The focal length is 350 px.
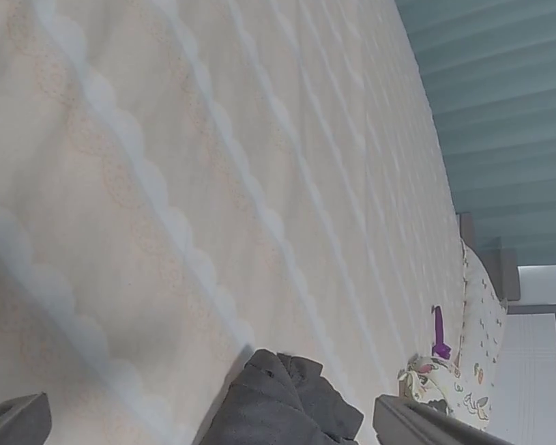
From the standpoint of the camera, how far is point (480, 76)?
1.333 metres

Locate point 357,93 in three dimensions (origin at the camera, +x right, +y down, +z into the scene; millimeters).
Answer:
(110, -171, 466)

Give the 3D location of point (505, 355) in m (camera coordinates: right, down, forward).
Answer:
(1.011, 0.559, 1.393)

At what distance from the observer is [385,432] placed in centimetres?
9.0

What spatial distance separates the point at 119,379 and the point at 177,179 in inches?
4.27

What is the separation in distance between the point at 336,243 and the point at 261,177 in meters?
0.132

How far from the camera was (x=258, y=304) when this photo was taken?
0.786 feet

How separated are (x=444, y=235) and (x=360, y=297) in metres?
0.760

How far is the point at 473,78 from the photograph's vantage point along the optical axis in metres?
1.351

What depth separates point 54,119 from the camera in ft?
0.425

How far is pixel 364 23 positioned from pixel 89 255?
2.010ft

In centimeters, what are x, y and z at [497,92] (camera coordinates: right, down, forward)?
(92.6, -53.0, 134.3)

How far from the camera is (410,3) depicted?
49.56 inches

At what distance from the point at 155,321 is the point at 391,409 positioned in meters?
0.120

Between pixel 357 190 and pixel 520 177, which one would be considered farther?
pixel 520 177

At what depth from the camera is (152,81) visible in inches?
7.04

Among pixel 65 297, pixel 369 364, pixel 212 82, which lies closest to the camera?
pixel 65 297

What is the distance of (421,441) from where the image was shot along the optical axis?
0.241 feet

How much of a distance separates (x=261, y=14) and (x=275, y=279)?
0.733ft

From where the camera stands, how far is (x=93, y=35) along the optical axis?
14.9 cm

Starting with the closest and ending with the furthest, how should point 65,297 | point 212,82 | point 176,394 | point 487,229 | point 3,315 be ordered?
point 3,315 < point 65,297 < point 176,394 < point 212,82 < point 487,229

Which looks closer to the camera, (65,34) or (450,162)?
(65,34)
